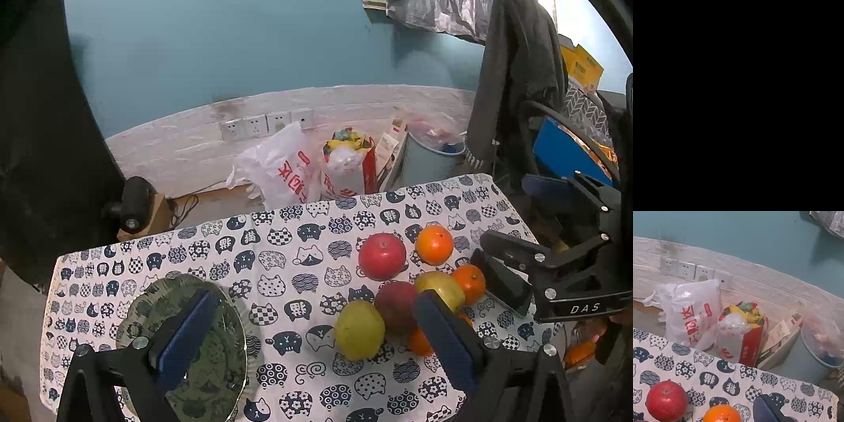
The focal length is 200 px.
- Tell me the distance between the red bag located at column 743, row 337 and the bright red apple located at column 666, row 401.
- Best guess: 18.0 inches.
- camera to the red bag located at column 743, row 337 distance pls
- 27.6 inches, roughly.
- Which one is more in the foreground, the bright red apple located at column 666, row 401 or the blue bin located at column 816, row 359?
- Closer: the bright red apple
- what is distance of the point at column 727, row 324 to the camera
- 27.7 inches.
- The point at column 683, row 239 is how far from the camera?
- Approximately 30.5 inches.
